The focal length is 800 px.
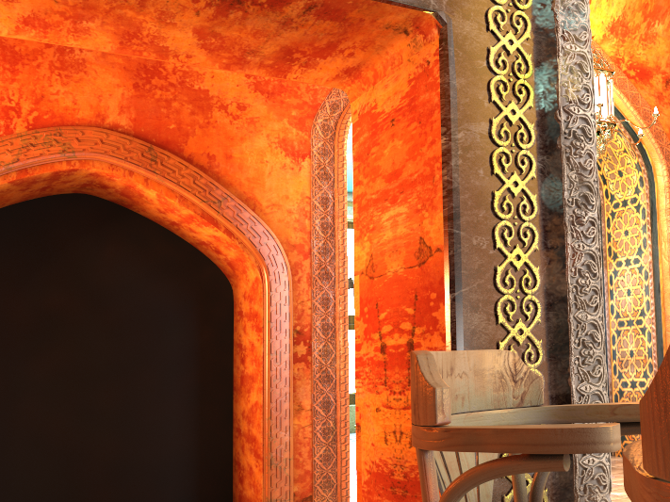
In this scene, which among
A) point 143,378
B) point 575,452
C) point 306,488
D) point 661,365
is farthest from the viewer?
point 143,378

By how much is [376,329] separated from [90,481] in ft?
11.4

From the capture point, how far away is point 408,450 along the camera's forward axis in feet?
12.4

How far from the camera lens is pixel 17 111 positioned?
6112 mm

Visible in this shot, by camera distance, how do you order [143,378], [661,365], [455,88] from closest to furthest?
[661,365] < [455,88] < [143,378]

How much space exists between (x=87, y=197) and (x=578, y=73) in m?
4.46

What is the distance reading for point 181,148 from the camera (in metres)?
6.46

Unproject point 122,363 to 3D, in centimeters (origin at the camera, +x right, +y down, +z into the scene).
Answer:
(-161, 90, 689)

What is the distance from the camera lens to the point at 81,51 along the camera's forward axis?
6.31m

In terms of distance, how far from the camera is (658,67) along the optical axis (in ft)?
27.5

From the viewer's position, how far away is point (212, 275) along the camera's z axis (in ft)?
23.7

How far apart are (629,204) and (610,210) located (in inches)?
13.0

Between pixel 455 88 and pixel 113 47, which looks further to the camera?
pixel 113 47

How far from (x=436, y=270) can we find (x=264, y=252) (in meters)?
3.08

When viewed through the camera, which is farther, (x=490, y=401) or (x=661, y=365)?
(x=490, y=401)

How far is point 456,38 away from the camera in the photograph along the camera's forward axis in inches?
144

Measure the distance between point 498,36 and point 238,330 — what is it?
4019 millimetres

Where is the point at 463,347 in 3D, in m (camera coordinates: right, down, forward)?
(0.56, 0.42, 3.46)

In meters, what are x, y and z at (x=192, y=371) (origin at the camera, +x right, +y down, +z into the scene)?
(-1.12, 1.00, 7.06)

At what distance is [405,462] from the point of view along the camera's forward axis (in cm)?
381

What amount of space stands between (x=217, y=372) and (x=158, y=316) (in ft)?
2.17

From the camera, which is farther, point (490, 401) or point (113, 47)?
point (113, 47)

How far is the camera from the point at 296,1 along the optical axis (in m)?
3.61
